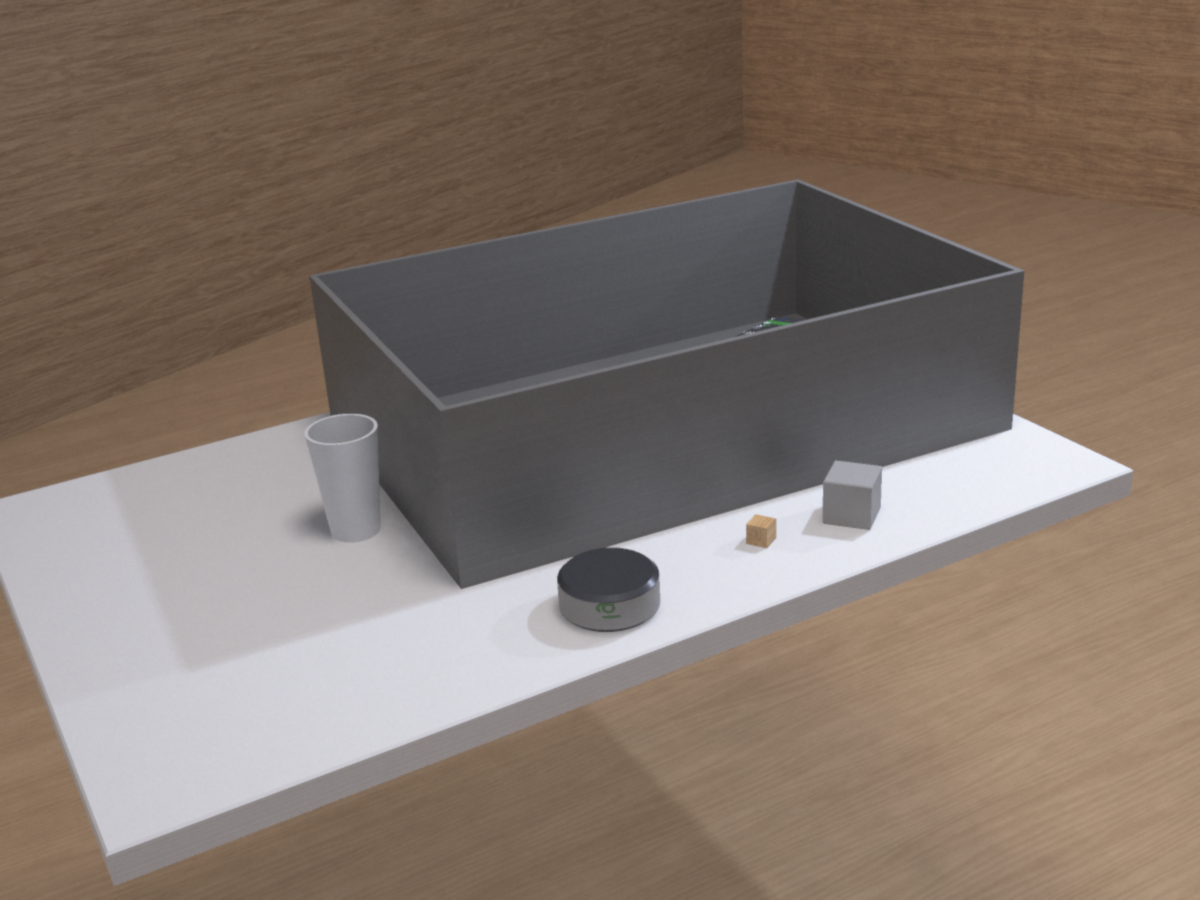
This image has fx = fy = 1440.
Which of the spot at pixel (423, 339) and the spot at pixel (602, 208) is at the front, depth-wise? The spot at pixel (423, 339).
Which object has the greater depth, the can at pixel (609, 589) or the spot at pixel (859, 127)? The spot at pixel (859, 127).
Of the spot at pixel (835, 88) and the block at pixel (761, 531), which sits deeper in the scene? The spot at pixel (835, 88).
Estimate the camera's range to the cup at pixel (347, 474). Answer in meters. Roughly 1.3 m.
Hey, which is nearer the camera, the spot at pixel (778, 231) or the spot at pixel (59, 61)? The spot at pixel (778, 231).
Can you estimate how far the spot at pixel (835, 88) is from the cup at pixel (347, 474), in meters? Roughly 4.4 m.
Find the distance between the block at pixel (761, 531) and the can at pixel (609, 589). Answer in meters. Roughly 0.2 m.
